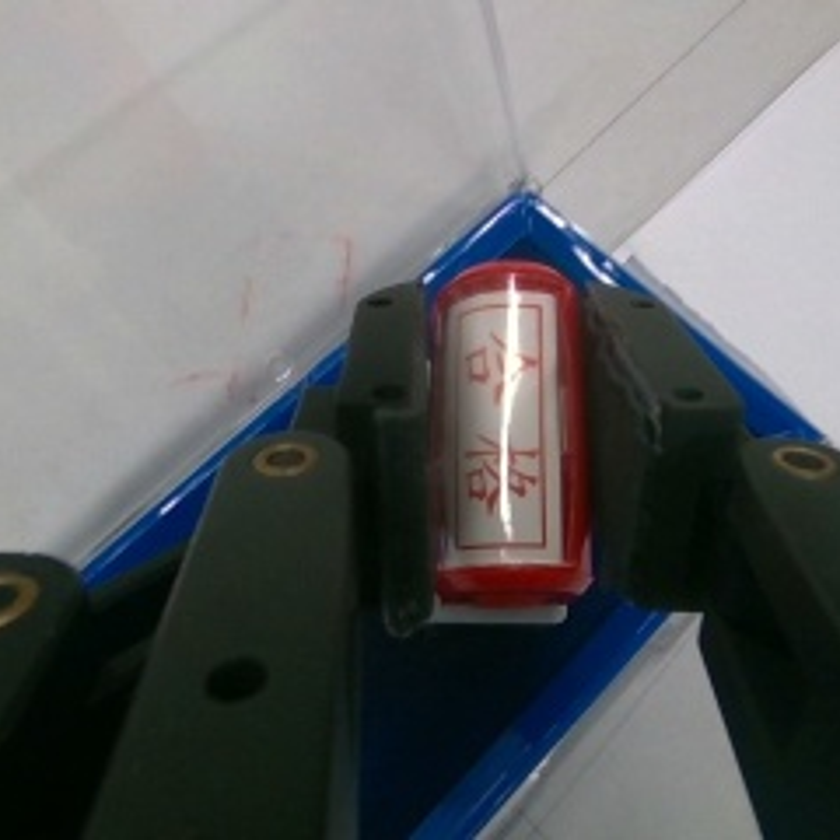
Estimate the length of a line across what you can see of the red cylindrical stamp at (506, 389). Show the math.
True size ≈ 4.8 cm
Edges: (502, 263), (515, 602)
Apparent size = √((515 - 502)² + (602 - 263)²) = 339 px
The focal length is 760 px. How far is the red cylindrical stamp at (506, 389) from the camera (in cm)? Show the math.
Depth = focal length · true size / apparent size = 760 · 4.8 / 339 = 10.8 cm
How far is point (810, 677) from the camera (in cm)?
6.2
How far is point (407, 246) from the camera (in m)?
0.181
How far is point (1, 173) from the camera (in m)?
0.186
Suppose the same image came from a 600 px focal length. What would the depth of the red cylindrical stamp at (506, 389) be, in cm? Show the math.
Depth = focal length · true size / apparent size = 600 · 4.8 / 339 = 8.5 cm
